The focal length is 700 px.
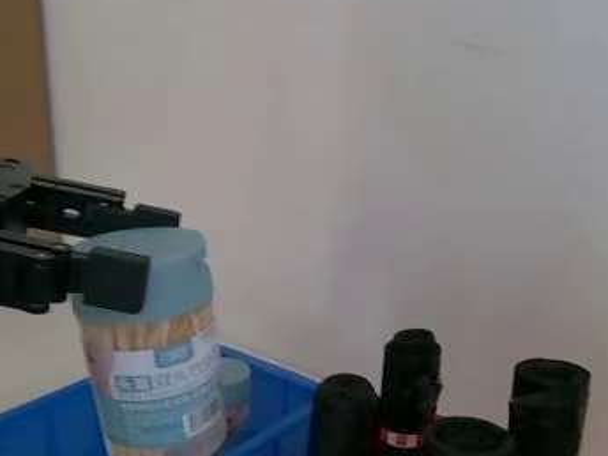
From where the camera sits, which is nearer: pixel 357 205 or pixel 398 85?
pixel 398 85

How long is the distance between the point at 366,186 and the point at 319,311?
0.150 metres

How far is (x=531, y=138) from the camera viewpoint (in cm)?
55.2

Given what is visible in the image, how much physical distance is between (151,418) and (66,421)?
357 millimetres

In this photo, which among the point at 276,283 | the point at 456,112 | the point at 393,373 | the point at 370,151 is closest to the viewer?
the point at 393,373

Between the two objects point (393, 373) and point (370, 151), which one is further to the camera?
point (370, 151)

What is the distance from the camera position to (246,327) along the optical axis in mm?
796

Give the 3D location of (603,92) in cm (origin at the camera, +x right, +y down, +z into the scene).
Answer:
(22.1, -9.9, 51.1)

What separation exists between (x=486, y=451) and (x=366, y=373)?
370 mm

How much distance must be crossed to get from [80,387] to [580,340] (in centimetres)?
41.2

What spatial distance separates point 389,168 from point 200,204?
25.3cm

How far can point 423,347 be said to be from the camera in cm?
45.7

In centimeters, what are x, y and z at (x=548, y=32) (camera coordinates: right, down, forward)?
(18.5, -14.7, 53.0)

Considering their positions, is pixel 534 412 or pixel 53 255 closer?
pixel 53 255

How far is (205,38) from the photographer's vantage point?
2.436ft

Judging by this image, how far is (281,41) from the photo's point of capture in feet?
2.247

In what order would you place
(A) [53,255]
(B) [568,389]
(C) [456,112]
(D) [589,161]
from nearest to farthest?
1. (A) [53,255]
2. (B) [568,389]
3. (D) [589,161]
4. (C) [456,112]

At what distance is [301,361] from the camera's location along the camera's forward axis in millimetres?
752

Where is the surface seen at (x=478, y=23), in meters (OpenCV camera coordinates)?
(0.139, -0.162, 0.564)

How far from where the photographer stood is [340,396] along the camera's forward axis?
0.380 m

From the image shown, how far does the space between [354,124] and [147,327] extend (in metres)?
0.451

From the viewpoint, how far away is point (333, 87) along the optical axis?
0.660 metres

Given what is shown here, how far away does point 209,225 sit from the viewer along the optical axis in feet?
2.614
